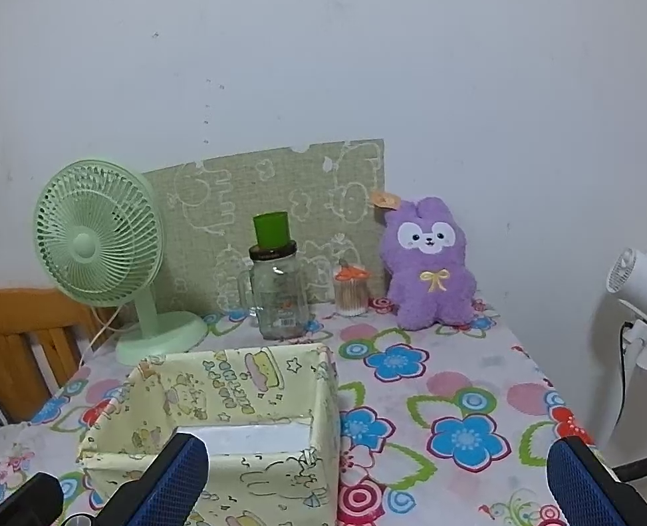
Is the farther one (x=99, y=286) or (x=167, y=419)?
(x=99, y=286)

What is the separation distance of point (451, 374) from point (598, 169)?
0.533 meters

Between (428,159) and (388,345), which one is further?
(428,159)

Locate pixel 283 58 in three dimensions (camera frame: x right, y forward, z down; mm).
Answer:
(-77, 642, -352)

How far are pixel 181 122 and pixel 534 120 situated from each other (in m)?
0.629

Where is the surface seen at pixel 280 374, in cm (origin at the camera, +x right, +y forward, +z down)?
(-4.3, 38.3, 10.6)

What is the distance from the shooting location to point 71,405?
49.7 centimetres

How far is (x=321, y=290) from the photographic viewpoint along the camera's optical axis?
2.473 ft

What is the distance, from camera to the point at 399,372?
0.489m

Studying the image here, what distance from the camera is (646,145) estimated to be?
63.1 cm

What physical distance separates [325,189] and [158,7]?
1.597 feet

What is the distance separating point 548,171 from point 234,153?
56.8cm

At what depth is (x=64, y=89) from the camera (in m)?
0.654

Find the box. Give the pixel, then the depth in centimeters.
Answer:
(221,431), 39.4 centimeters

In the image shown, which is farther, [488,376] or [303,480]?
[488,376]

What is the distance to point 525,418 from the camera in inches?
14.38

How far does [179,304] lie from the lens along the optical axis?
77.3 cm

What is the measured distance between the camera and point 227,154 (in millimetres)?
694
